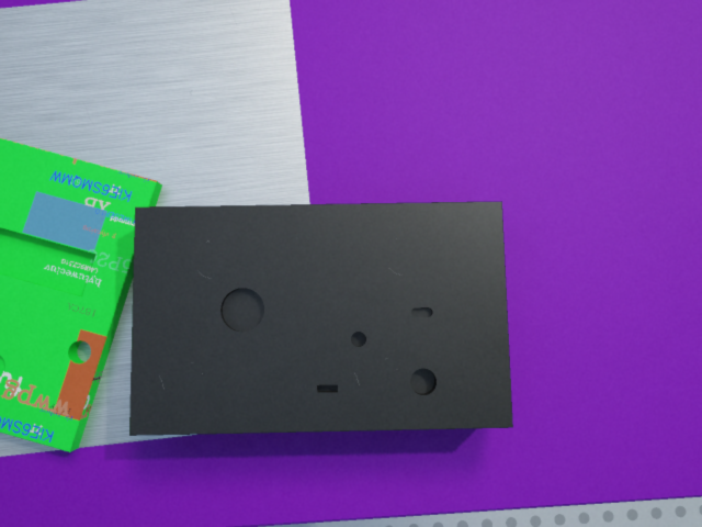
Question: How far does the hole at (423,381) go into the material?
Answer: 0.8 cm

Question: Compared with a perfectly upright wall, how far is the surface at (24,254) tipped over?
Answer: 90°

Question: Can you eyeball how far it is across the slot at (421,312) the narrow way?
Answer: 0.5 cm

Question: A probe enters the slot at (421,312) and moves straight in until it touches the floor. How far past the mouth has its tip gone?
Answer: 0.3 cm

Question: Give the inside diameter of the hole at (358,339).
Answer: 0.9 cm

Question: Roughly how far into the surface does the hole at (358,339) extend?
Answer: 0.7 cm

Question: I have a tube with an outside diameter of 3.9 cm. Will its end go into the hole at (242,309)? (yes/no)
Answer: No

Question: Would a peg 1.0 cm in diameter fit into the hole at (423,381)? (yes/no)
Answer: Yes

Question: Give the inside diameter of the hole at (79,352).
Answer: 1.4 cm

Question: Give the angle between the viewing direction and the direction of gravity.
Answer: 6°

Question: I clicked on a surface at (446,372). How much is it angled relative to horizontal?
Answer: 0°

